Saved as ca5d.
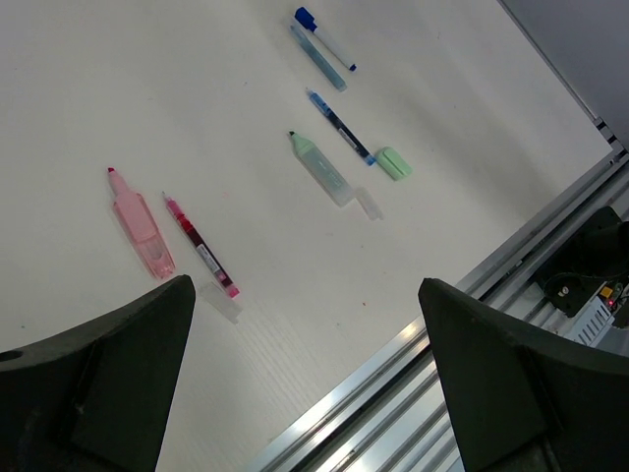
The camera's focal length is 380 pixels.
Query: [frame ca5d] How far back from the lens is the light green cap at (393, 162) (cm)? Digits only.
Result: 45.1
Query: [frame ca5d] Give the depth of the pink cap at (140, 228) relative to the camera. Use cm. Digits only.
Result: 34.5
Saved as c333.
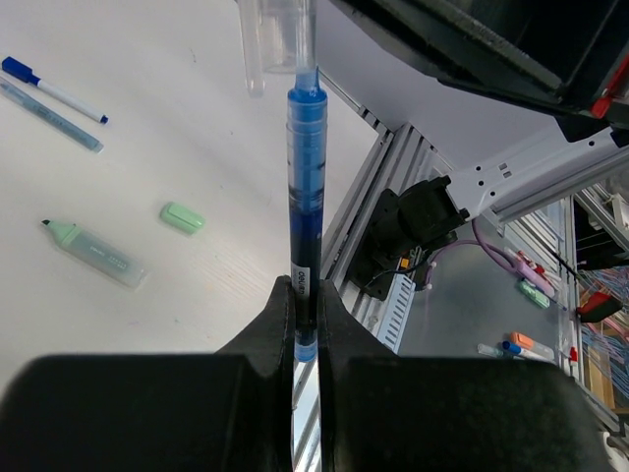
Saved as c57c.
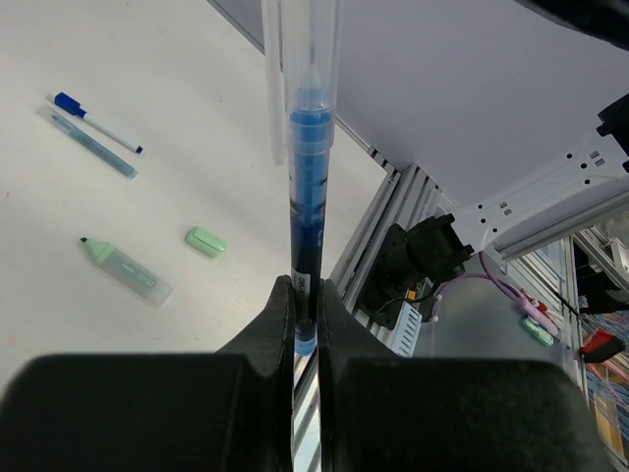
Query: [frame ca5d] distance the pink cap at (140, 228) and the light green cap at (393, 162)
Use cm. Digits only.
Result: 28.4
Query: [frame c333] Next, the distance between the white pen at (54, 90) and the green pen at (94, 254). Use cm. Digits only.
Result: 19.1
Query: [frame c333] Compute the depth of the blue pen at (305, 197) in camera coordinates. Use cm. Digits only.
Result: 9.8
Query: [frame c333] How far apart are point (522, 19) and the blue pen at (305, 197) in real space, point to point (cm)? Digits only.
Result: 6.6
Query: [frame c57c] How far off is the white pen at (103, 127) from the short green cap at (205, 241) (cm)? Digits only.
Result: 18.1
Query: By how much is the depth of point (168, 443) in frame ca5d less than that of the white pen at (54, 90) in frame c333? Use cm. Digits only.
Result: 9.4
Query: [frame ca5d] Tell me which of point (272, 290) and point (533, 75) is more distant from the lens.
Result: point (533, 75)
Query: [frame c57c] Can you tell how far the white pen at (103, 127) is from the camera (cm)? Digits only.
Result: 44.8
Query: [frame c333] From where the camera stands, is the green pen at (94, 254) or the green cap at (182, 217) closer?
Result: green pen
